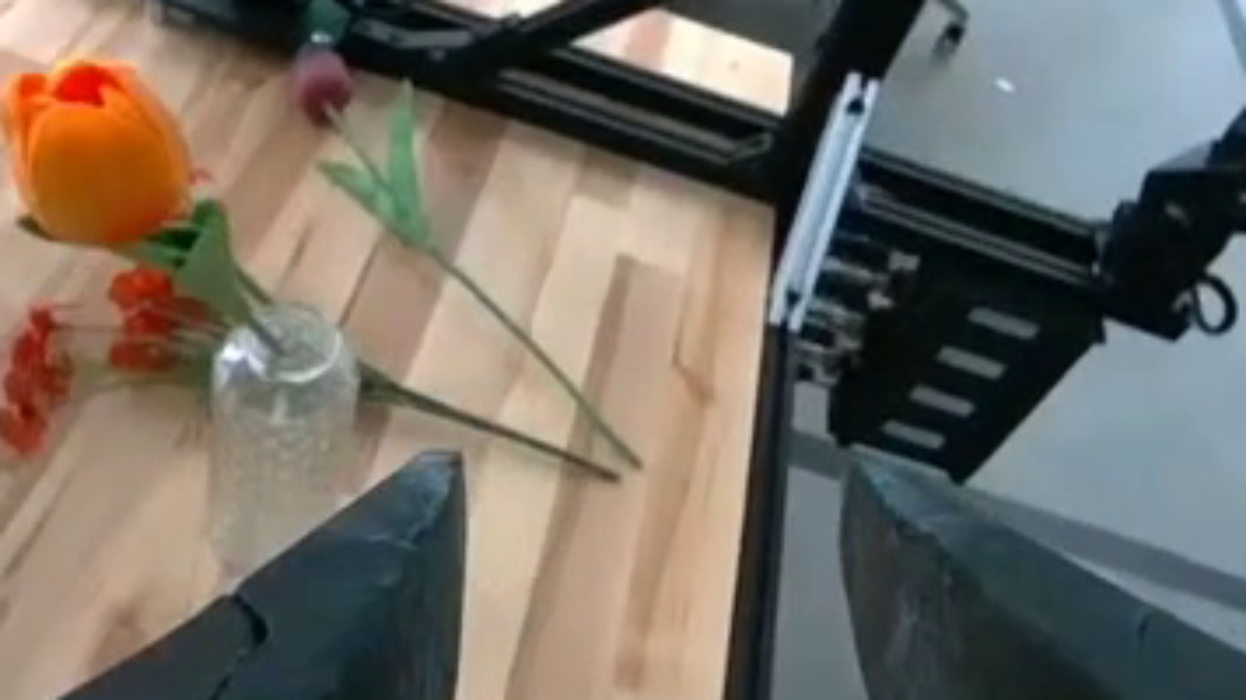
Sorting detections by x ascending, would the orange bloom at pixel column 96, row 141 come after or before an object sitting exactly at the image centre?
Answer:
Before
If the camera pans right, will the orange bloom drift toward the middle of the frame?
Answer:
No
